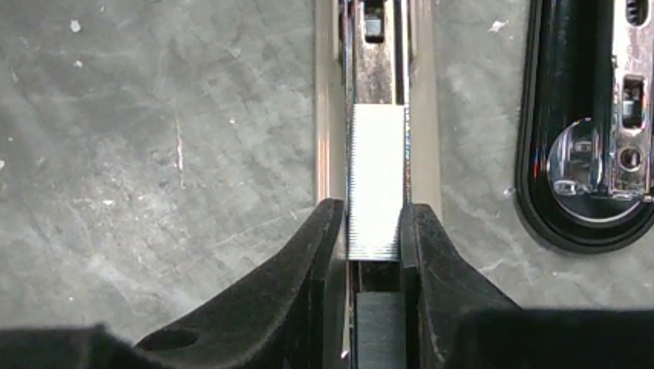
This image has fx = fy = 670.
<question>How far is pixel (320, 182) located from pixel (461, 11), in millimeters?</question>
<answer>Approx. 63 mm.</answer>
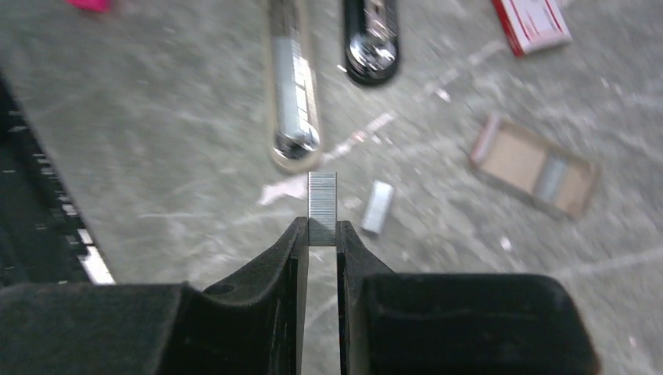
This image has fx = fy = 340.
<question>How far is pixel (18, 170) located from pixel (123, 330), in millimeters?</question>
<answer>Approx. 281 mm.</answer>
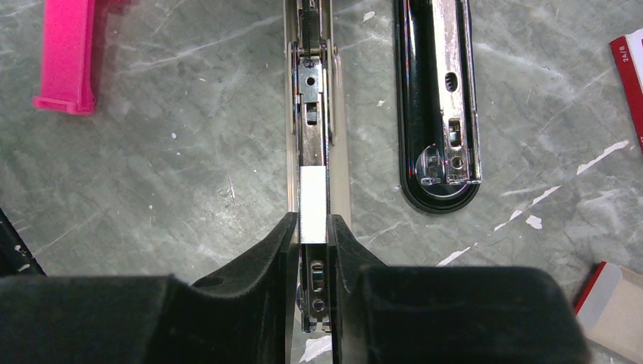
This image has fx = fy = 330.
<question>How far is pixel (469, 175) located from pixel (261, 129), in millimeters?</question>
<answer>Approx. 113 mm.</answer>
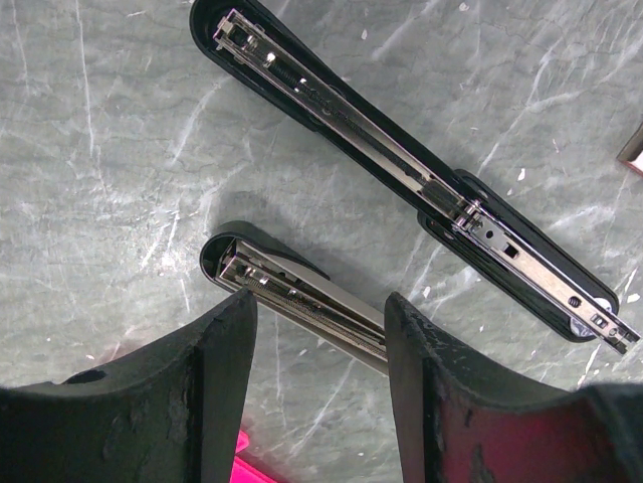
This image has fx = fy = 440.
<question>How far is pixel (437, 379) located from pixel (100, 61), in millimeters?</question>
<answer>Approx. 184 mm.</answer>
